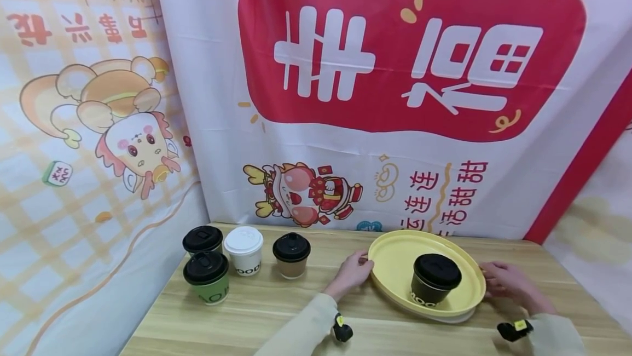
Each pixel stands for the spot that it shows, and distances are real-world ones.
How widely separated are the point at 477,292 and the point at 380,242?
0.784 ft

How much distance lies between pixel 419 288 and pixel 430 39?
22.48 inches

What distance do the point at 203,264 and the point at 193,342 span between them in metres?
0.161

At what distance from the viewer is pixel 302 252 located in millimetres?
598

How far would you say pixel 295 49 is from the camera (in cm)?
56.8

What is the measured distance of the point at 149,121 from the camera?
0.591 m

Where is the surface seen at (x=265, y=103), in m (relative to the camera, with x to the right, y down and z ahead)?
(-0.119, -0.196, 0.628)

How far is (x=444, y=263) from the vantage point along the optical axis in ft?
1.757

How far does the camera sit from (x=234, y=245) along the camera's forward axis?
1.982ft

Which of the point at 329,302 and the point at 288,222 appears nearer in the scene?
the point at 329,302

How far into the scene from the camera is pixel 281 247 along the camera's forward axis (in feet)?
1.979

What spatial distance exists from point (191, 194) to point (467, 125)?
0.752 m

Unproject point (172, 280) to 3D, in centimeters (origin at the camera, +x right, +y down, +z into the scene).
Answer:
(-34.9, 27.6, 62.1)

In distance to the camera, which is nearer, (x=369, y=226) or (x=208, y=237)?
(x=208, y=237)

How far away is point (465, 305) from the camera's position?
580 mm

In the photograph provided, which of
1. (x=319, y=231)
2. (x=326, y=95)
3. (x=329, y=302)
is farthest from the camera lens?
(x=319, y=231)

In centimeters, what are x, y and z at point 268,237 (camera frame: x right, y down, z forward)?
(-14.5, 19.9, 78.9)

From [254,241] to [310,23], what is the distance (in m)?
0.530

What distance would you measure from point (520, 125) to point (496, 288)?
1.367ft

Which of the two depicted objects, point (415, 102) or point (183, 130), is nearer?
point (415, 102)

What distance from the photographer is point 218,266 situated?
53.7cm

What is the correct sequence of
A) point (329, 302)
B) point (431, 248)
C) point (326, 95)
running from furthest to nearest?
point (431, 248)
point (326, 95)
point (329, 302)

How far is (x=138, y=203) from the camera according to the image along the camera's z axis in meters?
0.550
